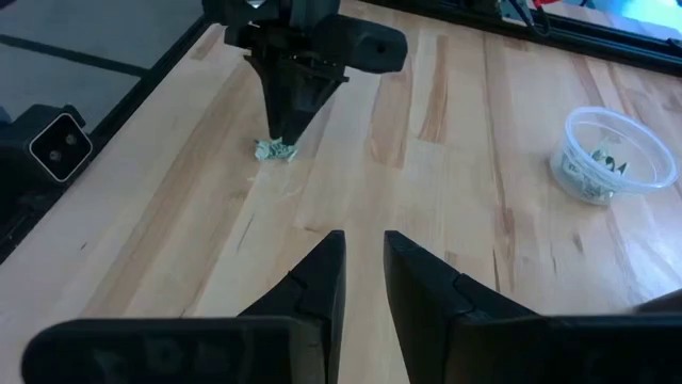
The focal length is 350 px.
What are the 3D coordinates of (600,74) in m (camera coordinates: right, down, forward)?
(0.388, -0.173, 0.510)

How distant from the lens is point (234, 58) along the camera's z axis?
412mm

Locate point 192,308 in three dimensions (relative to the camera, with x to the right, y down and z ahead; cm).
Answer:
(-10.3, 8.2, 24.1)

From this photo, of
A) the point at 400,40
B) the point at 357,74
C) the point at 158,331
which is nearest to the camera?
the point at 158,331

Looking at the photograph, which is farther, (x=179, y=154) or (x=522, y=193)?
(x=522, y=193)

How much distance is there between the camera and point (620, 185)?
0.31 meters

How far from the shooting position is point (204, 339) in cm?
3.5

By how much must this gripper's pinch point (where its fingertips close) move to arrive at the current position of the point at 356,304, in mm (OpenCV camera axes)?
(2, 66, 149)

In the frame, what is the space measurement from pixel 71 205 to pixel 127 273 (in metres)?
0.08

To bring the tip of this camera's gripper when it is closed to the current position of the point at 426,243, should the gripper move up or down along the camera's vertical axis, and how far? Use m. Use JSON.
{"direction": "down", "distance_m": 0.027}

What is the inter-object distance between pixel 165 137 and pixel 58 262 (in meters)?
0.14

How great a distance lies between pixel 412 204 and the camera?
32.0 cm

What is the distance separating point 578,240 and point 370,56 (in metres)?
0.26

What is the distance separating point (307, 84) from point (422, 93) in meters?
0.19

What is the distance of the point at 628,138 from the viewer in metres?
0.36

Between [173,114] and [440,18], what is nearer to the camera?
[173,114]

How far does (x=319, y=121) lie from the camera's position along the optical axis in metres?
0.37

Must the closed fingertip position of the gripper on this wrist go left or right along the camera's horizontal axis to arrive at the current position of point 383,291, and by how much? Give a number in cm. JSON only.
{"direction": "right", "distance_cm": 2.3}

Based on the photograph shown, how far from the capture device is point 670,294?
10.37 inches

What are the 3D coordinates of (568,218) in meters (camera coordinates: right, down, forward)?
(0.224, 0.027, 0.337)

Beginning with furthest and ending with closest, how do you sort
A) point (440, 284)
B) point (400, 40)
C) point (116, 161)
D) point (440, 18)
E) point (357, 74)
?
point (440, 18)
point (357, 74)
point (116, 161)
point (400, 40)
point (440, 284)

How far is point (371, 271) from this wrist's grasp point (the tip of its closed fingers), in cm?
17.4

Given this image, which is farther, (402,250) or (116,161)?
(116,161)

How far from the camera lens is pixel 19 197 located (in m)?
0.27

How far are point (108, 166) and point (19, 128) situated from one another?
6.5cm

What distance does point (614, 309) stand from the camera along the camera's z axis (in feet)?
0.94

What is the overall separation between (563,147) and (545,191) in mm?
47
